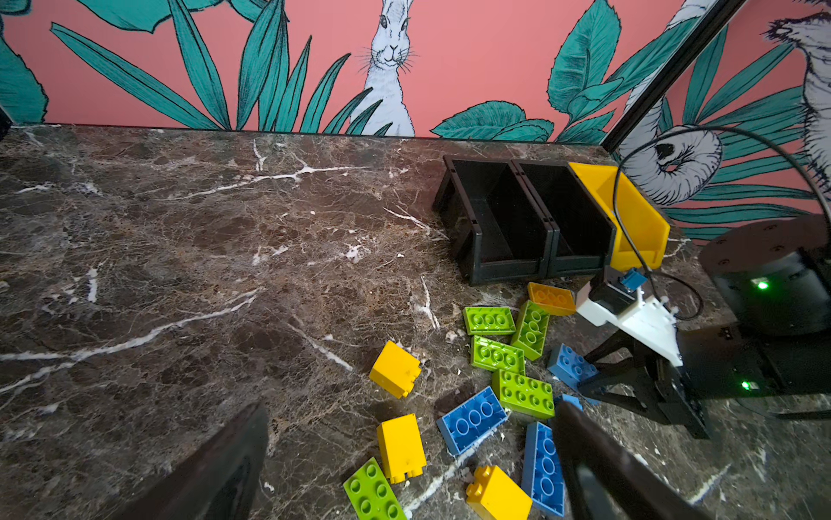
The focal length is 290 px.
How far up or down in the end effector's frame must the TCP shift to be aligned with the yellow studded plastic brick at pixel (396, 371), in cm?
down: 14.0cm
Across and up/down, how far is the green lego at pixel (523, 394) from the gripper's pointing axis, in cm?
right: 12.9cm, down: 18.4cm
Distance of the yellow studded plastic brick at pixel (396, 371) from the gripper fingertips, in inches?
8.0in
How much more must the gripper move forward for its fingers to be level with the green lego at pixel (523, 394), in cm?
15.4cm
